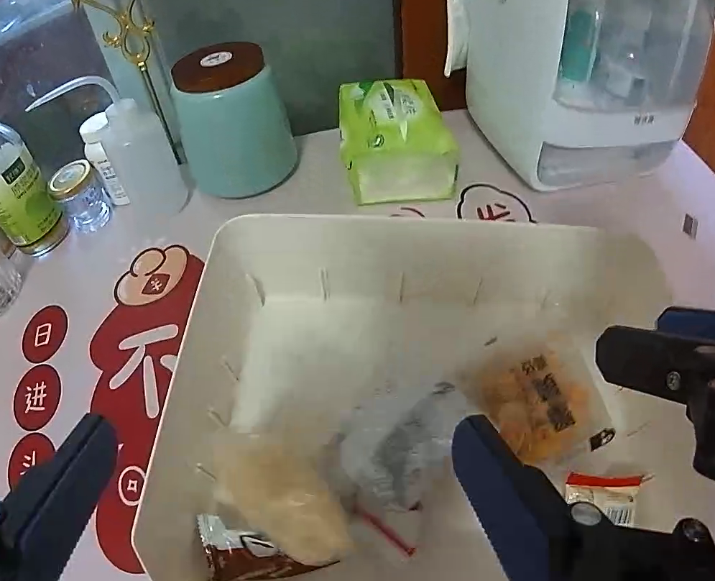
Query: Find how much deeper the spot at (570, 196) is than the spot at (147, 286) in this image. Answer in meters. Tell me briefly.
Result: 0.060 m more distance.
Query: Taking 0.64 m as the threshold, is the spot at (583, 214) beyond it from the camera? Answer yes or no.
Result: No.
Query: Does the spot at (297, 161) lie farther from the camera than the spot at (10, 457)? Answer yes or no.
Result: Yes.
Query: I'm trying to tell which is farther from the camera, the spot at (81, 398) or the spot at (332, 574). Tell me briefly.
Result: the spot at (81, 398)
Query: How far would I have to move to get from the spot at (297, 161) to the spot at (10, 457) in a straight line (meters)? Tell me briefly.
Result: Somewhere around 0.413 m.
